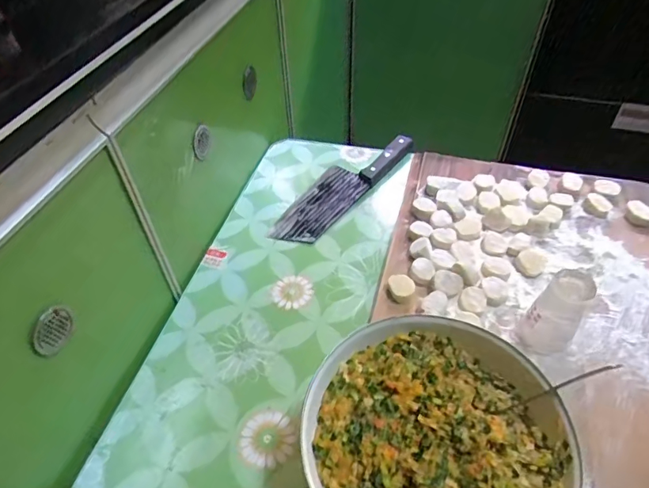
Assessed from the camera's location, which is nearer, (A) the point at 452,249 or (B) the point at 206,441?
(B) the point at 206,441

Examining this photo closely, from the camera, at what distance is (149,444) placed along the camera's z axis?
44.8 cm

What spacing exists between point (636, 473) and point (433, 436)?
0.203m

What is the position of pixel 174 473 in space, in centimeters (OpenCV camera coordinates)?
(-14.0, 21.4, 42.9)

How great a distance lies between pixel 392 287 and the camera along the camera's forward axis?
20.90 inches

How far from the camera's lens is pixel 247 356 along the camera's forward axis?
0.508 meters

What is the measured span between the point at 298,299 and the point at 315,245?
90mm

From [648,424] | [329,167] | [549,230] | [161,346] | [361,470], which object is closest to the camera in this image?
[361,470]

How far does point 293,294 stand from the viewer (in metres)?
0.562

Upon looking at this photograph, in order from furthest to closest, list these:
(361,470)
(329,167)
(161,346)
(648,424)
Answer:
(329,167) → (161,346) → (648,424) → (361,470)

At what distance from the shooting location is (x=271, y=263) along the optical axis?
59.9cm

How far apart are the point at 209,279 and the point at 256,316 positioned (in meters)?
0.087

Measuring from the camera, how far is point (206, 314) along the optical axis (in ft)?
1.806

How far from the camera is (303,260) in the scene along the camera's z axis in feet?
1.966

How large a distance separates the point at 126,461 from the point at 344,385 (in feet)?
0.753

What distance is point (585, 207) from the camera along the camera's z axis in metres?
0.606

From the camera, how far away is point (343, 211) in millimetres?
655

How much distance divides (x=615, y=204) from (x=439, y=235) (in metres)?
0.245

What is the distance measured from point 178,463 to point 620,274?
525 mm

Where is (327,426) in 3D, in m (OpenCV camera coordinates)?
(0.002, 0.146, 0.366)

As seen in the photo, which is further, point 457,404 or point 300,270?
point 300,270

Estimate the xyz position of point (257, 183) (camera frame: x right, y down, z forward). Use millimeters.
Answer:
(-104, -94, 711)

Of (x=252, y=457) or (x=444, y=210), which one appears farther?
(x=444, y=210)
